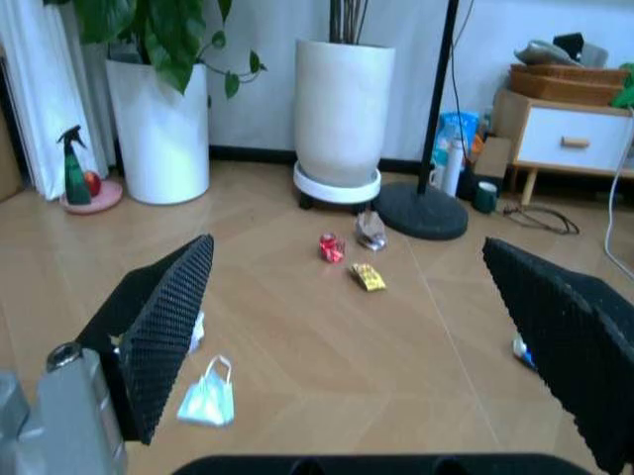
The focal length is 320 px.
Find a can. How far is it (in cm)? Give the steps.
Position in the image: (331, 248)
Edge pixels: (319, 248), (344, 248)
Size in pixels = 344 - 319 = 25 px
True size ~ 8.9 cm
Distance = focal length * true size / size in pixels = 320 * 8.9 / 25 = 113.9 cm
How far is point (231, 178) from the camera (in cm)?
159.8
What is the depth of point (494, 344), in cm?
86.2
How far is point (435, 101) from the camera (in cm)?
128.0
